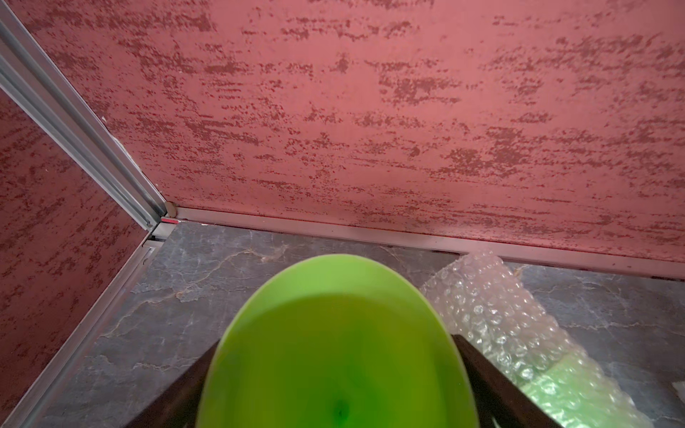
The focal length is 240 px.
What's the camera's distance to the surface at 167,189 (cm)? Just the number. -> 35.2
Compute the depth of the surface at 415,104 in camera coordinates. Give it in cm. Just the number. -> 19.7
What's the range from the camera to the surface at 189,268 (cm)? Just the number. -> 28.7
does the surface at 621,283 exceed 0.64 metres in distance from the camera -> No.
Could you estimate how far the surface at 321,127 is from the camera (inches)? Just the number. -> 9.0
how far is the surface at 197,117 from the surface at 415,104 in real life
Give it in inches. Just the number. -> 8.4
